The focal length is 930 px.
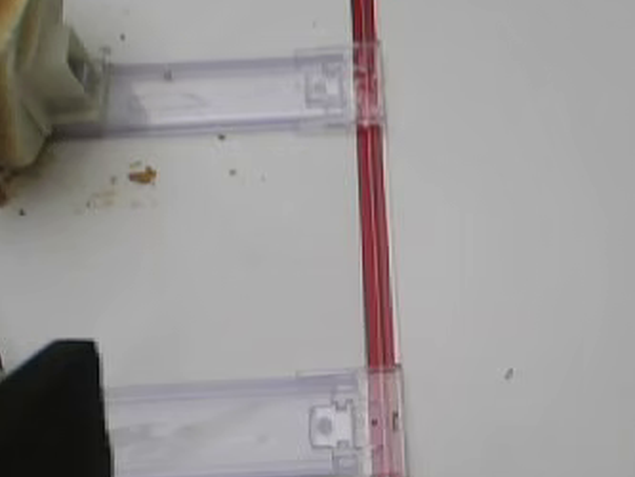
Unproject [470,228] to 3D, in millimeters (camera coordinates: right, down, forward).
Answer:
(58, -4, 352)

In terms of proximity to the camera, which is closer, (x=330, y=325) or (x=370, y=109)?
(x=330, y=325)

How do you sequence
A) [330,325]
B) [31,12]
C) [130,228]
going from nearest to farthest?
[31,12] → [330,325] → [130,228]

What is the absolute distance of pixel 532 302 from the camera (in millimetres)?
338

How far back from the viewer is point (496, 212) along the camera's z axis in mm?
353

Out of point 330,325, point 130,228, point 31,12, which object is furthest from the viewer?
point 130,228

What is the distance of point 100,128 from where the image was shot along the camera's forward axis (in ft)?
1.252

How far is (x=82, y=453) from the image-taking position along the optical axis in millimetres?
115

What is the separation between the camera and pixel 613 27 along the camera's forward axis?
383 millimetres

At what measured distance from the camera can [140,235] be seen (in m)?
0.361

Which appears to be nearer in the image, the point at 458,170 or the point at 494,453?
the point at 494,453

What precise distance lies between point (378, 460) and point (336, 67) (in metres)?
0.160

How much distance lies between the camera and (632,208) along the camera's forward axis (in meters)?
0.349

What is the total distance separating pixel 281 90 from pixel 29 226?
111 mm

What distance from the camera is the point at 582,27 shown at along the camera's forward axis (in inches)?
15.12

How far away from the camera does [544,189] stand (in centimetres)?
35.6

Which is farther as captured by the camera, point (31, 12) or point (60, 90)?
point (60, 90)

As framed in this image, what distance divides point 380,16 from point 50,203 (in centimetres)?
15.6

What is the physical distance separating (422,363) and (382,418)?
0.079 feet

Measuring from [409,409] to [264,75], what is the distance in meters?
0.150

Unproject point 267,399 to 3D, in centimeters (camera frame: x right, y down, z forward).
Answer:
(-1.7, 5.6, 33.2)

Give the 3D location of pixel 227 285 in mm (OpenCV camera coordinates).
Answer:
(-33, 17, 350)

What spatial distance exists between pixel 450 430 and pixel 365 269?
65 mm
